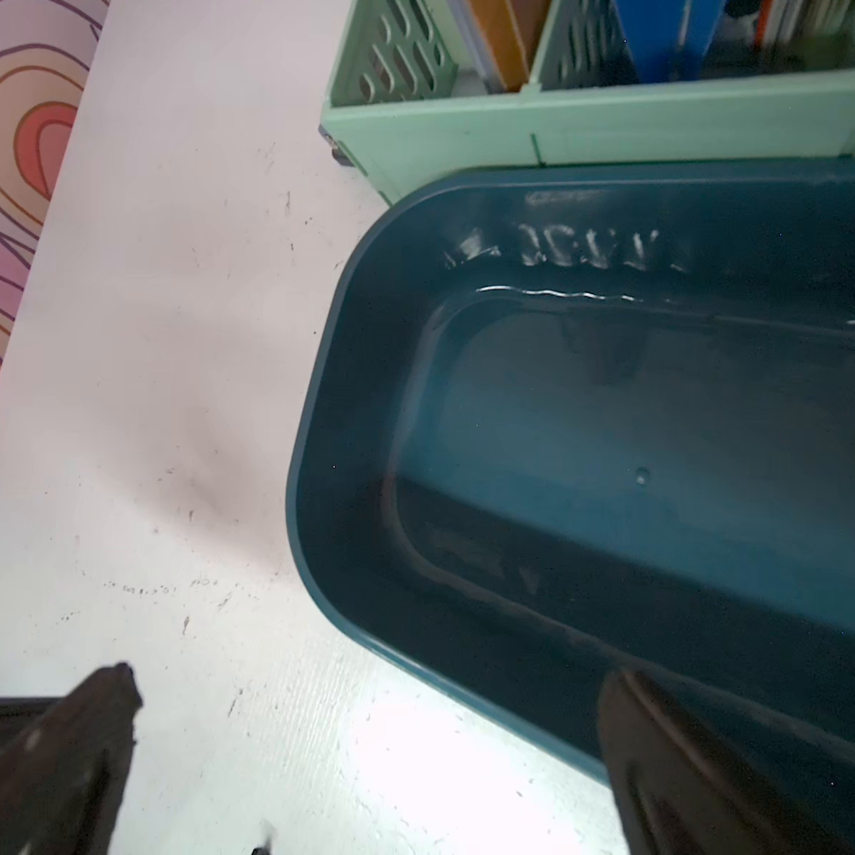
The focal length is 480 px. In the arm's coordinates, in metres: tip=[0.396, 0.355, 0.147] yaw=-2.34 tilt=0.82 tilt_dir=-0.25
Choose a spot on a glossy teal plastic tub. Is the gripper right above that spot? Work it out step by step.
Glossy teal plastic tub: at (696, 418)
Spot straight below the gripper: (520, 615)
Offset right in the picture ~ 0.072 m
Offset up in the picture ~ 0.072 m
Picture right, in the arm's axes = (cos(yaw), sin(yaw)) = (cos(-2.34), sin(-2.34)) = (-0.696, -0.718)
Picture up, in the arm's axes = (-sin(yaw), cos(yaw)) = (0.718, -0.696)
Move = offset right * picture right + offset up * picture up = 0.072 * (-0.696, -0.718) + 0.072 * (0.718, -0.696) = (0.002, -0.102) m
Target = tip + move = (0.396, 0.355) + (0.002, -0.102) = (0.398, 0.253) m
Distance to move = sqrt(0.002**2 + (-0.102)**2) = 0.102 m
Lined up (within 0.02 m)? 0.102 >= 0.02, so no
